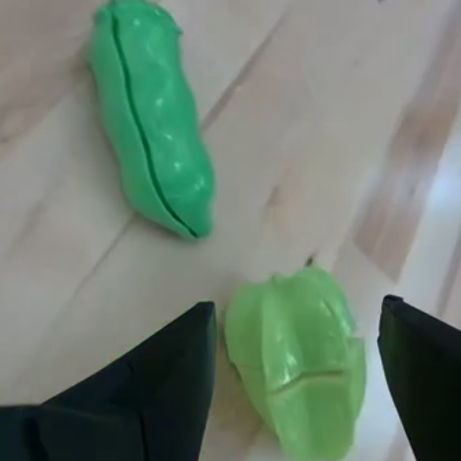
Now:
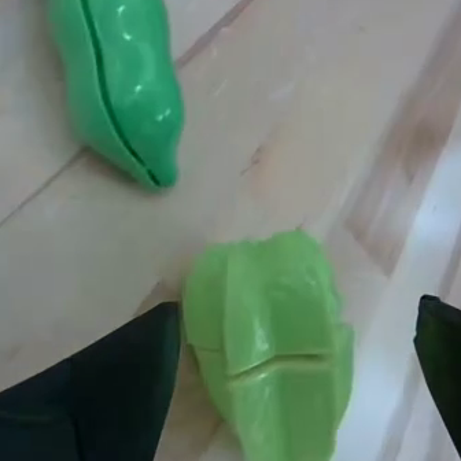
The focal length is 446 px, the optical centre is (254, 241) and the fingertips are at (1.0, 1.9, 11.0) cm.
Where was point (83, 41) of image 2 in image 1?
[132, 135]
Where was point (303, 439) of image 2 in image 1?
[328, 435]
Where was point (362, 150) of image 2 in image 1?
[366, 172]
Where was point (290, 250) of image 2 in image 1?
[308, 287]
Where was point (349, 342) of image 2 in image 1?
[360, 355]
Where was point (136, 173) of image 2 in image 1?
[179, 231]
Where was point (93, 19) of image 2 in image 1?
[139, 117]
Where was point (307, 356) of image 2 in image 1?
[326, 372]
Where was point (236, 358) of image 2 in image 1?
[273, 378]
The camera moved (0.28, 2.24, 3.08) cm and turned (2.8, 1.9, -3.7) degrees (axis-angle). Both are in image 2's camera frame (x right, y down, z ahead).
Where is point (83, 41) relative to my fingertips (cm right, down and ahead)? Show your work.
In image 1: (132, 135)
Lens distortion: small
With the camera's turn undone = (132, 135) rotated by (-2.8, -1.9, 3.7) degrees = (124, 149)
Shift in y = 149 - 41 = 108 px
Pixels from centre = 149 - 241 = -92 px
Depth = (focal length · move down - pixels from centre · move ahead) / shift = (446 · 2.24 - (-92) · 3.08) / 108 = (999.04 - (-283.36)) / 108 = 1282.4 / 108 = 11.9 cm
Right of the camera = (x - centre x) · depth / focal length = (83 - 254) · 11.9 / 446 = -4.6 cm
Down from the camera = (y - centre y) · depth / focal length = (41 - 241) · 11.9 / 446 = -5.3 cm
From the fingertips = (right, down, depth) - fingertips = (-4.6, -5.3, 11.9) - (1.0, 1.9, 11.0) = (-5.6, -7.2, 0.9) cm
Would the fingertips close on that exact spot? no
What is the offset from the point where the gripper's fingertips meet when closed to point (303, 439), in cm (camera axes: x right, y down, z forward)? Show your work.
In image 1: (328, 435)
Lens distortion: small
With the camera's turn undone = (328, 435) rotated by (-2.8, -1.9, 3.7) degrees = (301, 465)
Shift in y = 465 - 439 = 26 px
Pixels from centre = 465 - 241 = 224 px
Depth = (focal length · move down - pixels from centre · move ahead) / shift = (446 · 2.24 - 224 · 3.08) / 26 = (999.04 - 689.92) / 26 = 309.12 / 26 = 11.9 cm
Right of the camera = (x - centre x) · depth / focal length = (303 - 254) · 11.9 / 446 = 1.3 cm
Down from the camera = (y - centre y) · depth / focal length = (439 - 241) · 11.9 / 446 = 5.3 cm
From the fingertips = (right, down, depth) - fingertips = (1.3, 5.3, 11.9) - (1.0, 1.9, 11.0) = (0.3, 3.4, 0.9) cm
Would the fingertips close on that exact spot? no
